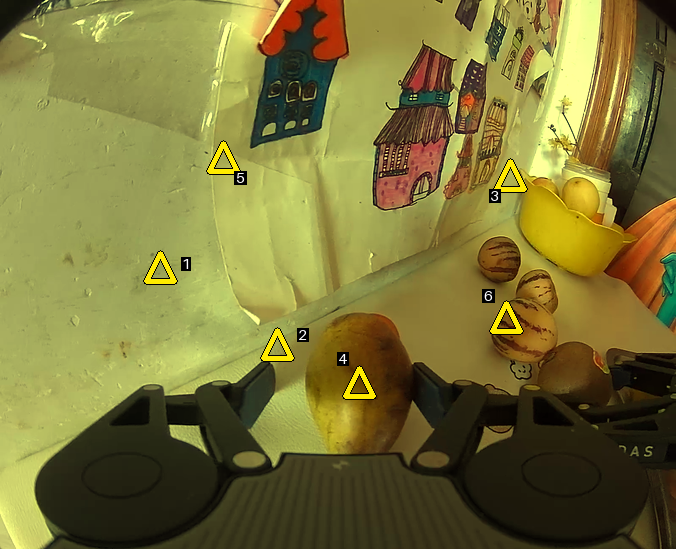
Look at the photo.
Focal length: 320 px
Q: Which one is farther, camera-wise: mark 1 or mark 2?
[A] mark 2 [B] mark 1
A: A
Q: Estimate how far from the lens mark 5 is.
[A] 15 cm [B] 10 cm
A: B
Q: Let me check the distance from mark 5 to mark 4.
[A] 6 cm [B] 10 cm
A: B
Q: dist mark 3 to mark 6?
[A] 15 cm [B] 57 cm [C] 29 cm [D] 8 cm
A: C
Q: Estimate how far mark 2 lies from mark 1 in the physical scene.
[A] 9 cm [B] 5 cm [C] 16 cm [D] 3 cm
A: A
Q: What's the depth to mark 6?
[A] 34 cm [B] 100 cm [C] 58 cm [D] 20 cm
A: D
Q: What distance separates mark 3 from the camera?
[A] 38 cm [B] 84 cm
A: A
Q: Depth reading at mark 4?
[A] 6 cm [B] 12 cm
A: B
